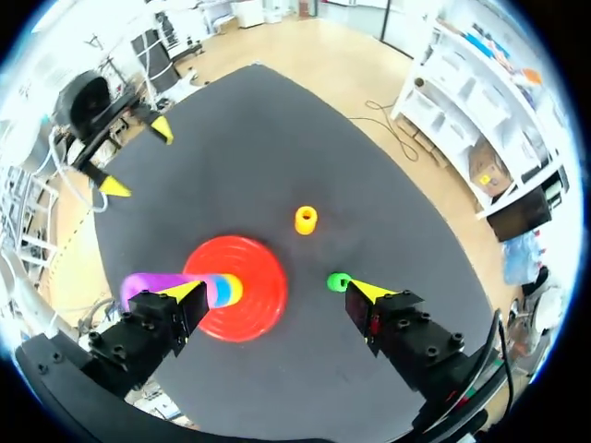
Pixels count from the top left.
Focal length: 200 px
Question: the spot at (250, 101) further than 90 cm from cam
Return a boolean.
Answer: False

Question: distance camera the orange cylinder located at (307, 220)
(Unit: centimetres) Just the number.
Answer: 26.2

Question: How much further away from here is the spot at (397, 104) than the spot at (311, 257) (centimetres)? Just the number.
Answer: 81.7

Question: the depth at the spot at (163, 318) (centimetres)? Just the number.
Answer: 6.1

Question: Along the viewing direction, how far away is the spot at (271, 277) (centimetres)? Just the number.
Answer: 27.0

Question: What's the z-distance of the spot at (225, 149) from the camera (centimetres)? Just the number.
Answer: 37.4

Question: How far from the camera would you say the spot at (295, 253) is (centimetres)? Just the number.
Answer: 30.1

